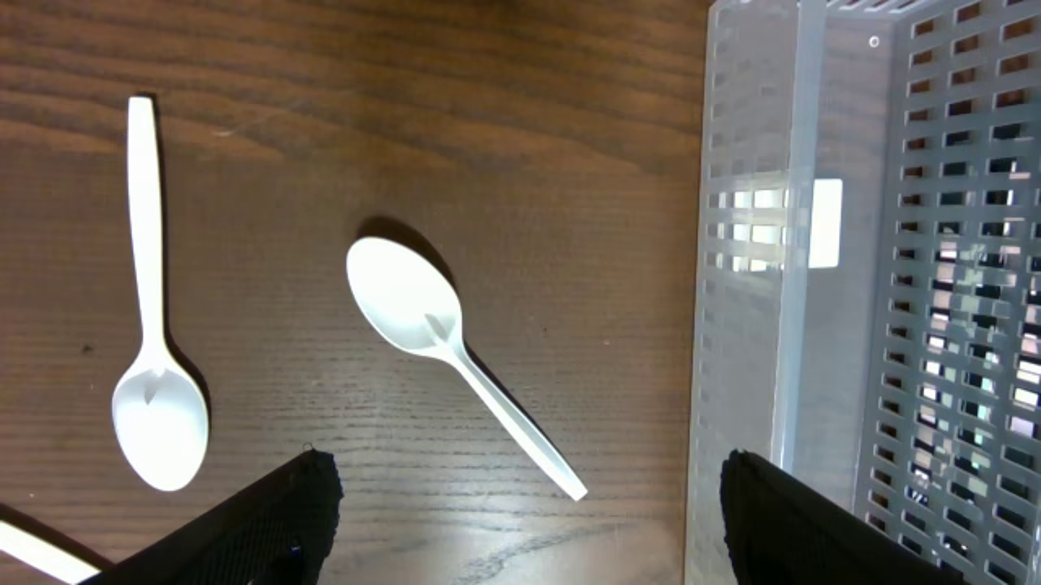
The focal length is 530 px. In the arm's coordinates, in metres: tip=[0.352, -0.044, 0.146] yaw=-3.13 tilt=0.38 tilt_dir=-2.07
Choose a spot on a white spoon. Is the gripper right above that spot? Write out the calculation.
White spoon: at (407, 298)
Spot straight below the gripper: (459, 327)
Error right in the picture ≈ -0.022 m
Error up in the picture ≈ 0.014 m
Picture right, in the arm's axes = (cos(yaw), sin(yaw)) = (cos(-3.13), sin(-3.13)) = (-1.000, -0.012)
Picture up, in the arm's axes = (-sin(yaw), cos(yaw)) = (0.012, -1.000)
Move = error right × picture right + error up × picture up = -0.022 × (-1.000, -0.012) + 0.014 × (0.012, -1.000) = (0.022, -0.014) m
Goal = tip + move = (0.352, -0.044) + (0.022, -0.014) = (0.374, -0.058) m
Distance to move = √(0.022² + (-0.014)²) = 0.026 m
Lined up (within 0.02 m)? 0.026 ≥ 0.02, so no
